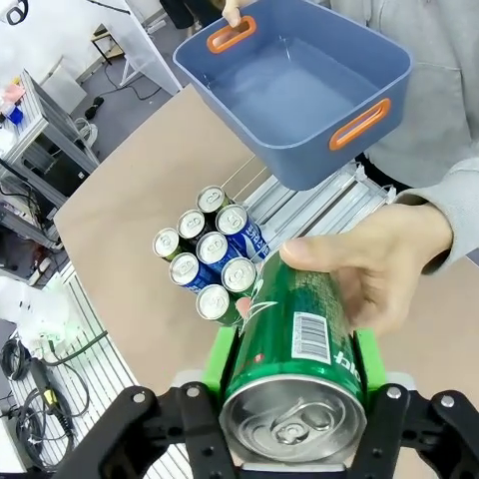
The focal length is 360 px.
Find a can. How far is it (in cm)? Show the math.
Position in the image: (235, 224)
Edge pixels: (233, 244), (254, 222)
Size in pixels = √((254 − 233)² + (244 − 222)²) = 30 px
True size ≈ 4.7 cm
Depth = focal length × true size / size in pixels = 360 × 4.7 / 30 = 56.4 cm
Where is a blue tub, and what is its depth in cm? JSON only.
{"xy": [307, 85], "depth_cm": 46.0}
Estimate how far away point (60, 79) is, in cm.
224.4
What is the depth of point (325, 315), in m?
0.13
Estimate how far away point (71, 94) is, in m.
2.42
